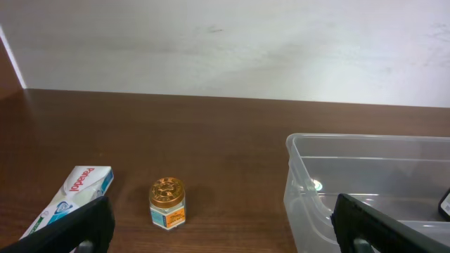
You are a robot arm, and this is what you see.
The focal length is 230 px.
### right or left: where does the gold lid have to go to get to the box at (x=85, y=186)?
Left

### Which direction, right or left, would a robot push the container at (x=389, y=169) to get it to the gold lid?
Left

